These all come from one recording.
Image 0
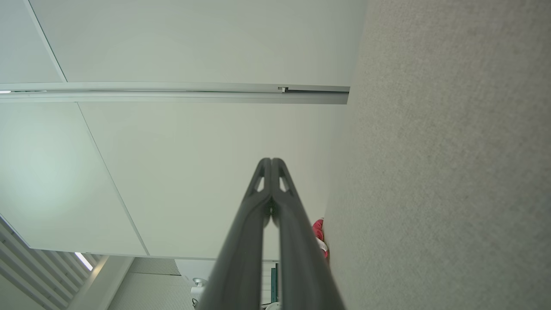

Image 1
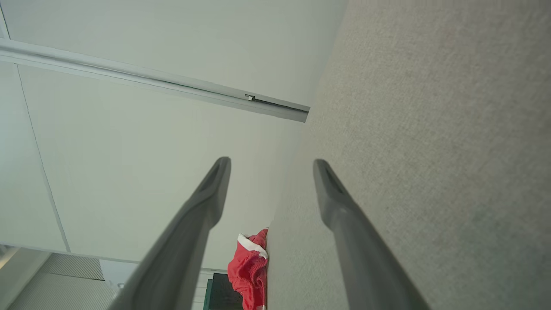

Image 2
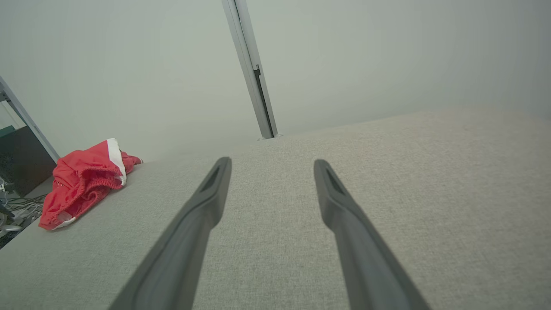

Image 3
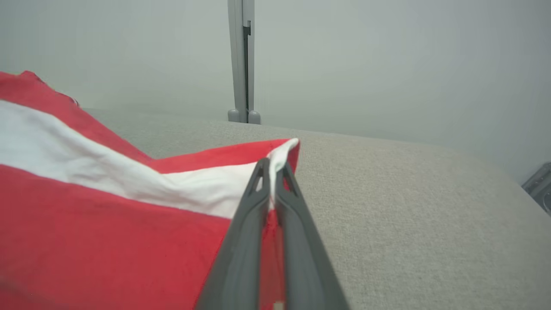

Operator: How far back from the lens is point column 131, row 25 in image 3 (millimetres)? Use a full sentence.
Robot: Point column 131, row 25 in image 3 has a depth from the camera of 576 mm.
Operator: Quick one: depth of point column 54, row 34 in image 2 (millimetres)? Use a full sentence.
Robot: The depth of point column 54, row 34 in image 2 is 692 mm.
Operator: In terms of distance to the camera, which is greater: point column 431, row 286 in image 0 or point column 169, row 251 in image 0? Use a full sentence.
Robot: Comparing point column 169, row 251 in image 0 and point column 431, row 286 in image 0, the more distant object is point column 169, row 251 in image 0.
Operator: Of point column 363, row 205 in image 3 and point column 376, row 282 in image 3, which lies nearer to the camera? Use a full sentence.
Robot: When point column 363, row 205 in image 3 and point column 376, row 282 in image 3 are compared by distance to the camera, the closer is point column 376, row 282 in image 3.
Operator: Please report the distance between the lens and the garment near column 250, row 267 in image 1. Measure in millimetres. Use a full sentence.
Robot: The distance between the camera and the garment near column 250, row 267 in image 1 comes out to 532 mm.
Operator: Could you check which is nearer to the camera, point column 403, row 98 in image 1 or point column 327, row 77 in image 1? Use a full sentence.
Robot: For point column 403, row 98 in image 1 versus point column 327, row 77 in image 1, closer to the camera is point column 403, row 98 in image 1.
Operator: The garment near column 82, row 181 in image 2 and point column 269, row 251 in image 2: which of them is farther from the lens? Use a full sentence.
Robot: Of the garment near column 82, row 181 in image 2 and point column 269, row 251 in image 2, the more distant from the viewpoint is the garment near column 82, row 181 in image 2.
